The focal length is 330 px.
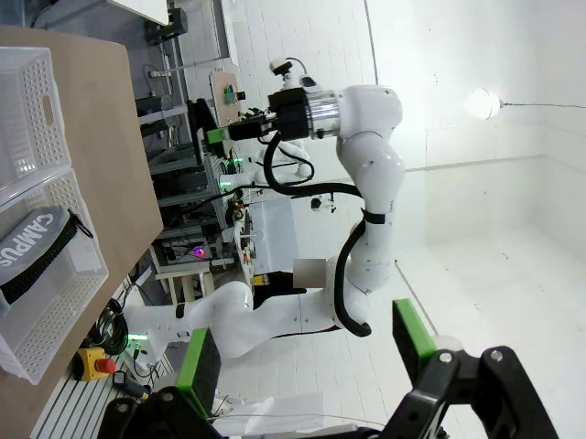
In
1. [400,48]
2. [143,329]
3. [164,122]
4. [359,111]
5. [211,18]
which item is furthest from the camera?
[400,48]

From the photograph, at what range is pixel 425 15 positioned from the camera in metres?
3.298

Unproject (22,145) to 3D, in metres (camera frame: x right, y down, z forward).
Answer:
(-0.453, -0.131, 0.409)

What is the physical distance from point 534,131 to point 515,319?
287.1cm

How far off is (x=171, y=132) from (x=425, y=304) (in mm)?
3437

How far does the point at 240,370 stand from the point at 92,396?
9.688 ft

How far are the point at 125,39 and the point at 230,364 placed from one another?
3522 millimetres

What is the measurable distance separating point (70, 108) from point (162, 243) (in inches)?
94.64

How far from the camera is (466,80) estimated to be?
12.007 feet

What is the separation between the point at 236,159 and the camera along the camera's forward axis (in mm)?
2792

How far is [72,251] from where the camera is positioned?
52.4cm

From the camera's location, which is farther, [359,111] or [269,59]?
[269,59]

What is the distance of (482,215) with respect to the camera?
14.978 feet

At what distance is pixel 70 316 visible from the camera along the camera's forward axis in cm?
42.5

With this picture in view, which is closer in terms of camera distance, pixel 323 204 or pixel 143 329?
pixel 143 329

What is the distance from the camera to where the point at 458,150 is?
4096 millimetres

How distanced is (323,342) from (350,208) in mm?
1718

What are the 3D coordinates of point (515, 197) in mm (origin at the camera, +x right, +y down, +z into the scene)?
(3499, -437, 4448)

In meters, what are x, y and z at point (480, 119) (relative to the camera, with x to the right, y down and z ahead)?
(2.533, -1.440, 3.903)

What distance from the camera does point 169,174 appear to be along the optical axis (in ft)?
8.491

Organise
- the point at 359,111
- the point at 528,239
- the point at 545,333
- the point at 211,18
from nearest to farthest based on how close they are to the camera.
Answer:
the point at 359,111 → the point at 545,333 → the point at 211,18 → the point at 528,239

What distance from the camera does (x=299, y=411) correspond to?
1169 mm

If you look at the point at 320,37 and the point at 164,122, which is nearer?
the point at 164,122
